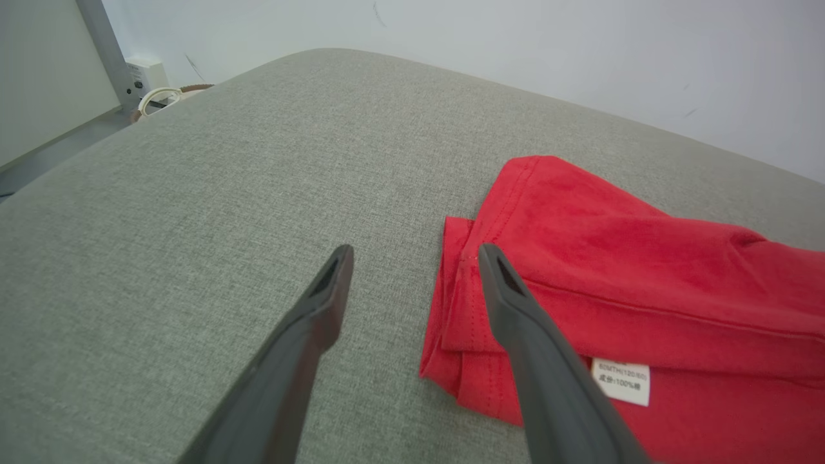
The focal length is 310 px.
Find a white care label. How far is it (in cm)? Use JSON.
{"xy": [619, 381], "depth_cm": 12.9}
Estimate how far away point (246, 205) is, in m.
0.176
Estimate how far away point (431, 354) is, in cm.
13.7
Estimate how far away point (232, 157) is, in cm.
20.2
